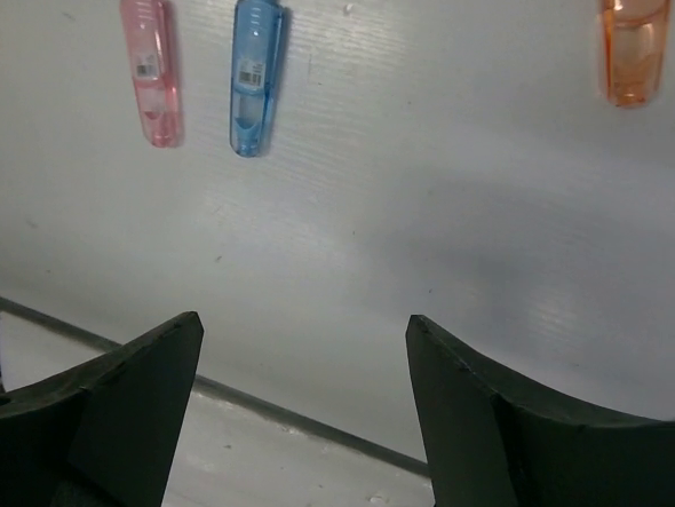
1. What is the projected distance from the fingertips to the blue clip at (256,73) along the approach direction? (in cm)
15.9
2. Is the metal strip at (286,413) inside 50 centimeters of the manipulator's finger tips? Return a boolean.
true
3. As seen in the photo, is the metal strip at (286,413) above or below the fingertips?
below
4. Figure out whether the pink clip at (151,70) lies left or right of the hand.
left
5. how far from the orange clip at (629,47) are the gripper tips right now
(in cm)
19.5
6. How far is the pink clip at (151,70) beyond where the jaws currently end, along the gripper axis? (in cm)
17.7
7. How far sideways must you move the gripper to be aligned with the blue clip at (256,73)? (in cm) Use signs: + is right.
-3.0
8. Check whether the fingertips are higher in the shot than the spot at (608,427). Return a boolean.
true
